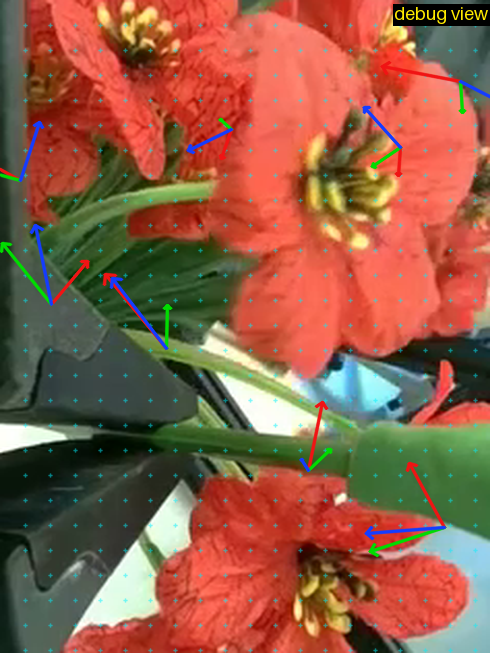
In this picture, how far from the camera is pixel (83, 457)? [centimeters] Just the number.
8.6
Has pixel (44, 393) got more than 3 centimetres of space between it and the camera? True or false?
true
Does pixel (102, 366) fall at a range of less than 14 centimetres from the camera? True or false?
true
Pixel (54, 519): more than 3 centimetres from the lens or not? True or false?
true
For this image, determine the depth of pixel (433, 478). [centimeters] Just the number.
7.5
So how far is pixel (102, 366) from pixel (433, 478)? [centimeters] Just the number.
3.9
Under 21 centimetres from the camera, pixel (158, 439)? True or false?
true
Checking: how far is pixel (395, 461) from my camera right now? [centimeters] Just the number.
7.8
